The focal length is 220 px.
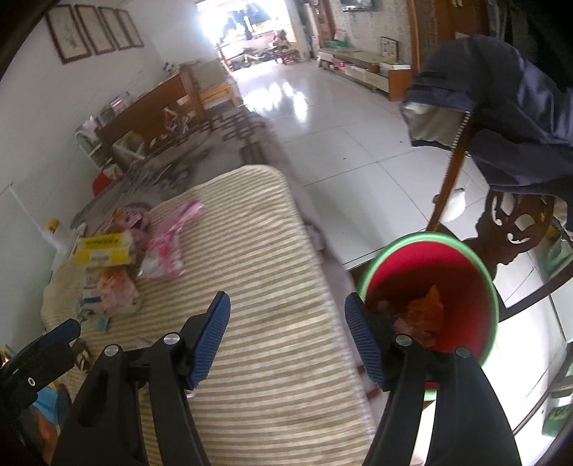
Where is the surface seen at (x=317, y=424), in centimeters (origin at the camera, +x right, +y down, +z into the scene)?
(2.8, 16.9, 15.0)

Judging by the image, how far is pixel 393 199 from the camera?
1.163 m

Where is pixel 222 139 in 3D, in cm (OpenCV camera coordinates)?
(-15.3, -24.4, 47.3)

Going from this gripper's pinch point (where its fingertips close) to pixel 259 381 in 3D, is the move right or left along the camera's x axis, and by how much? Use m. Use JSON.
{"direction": "left", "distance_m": 0.028}

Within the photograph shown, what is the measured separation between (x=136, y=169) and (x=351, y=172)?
3.996ft

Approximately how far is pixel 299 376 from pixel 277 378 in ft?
0.072

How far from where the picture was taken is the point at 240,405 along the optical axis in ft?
0.580

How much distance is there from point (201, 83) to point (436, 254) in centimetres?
330.7

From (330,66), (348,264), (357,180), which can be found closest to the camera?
(348,264)

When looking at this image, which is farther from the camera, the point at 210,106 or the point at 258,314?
the point at 210,106

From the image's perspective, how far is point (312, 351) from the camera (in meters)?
0.192

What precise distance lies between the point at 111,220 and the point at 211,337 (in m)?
0.387

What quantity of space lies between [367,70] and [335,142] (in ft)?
4.375

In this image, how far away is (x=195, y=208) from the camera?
303 mm

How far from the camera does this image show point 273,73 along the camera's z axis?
10.739 ft

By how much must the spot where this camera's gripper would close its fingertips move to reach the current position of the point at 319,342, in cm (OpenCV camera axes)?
(3.1, 6.1, 6.6)

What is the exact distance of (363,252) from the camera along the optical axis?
1.043m

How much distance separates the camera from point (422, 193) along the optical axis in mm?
1133

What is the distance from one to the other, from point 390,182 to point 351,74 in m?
2.050

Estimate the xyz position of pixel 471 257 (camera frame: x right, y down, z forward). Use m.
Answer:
(0.297, 0.026, 0.260)

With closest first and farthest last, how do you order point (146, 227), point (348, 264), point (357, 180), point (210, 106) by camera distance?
1. point (146, 227)
2. point (348, 264)
3. point (357, 180)
4. point (210, 106)

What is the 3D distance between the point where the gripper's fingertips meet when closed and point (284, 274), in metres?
0.116

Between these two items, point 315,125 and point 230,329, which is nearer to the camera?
point 230,329

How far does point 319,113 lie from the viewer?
6.272 feet

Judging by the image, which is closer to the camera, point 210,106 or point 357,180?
point 357,180

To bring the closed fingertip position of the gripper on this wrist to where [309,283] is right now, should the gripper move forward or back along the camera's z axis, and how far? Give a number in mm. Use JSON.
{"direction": "forward", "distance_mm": 102}

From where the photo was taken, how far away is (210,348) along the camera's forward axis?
83 millimetres
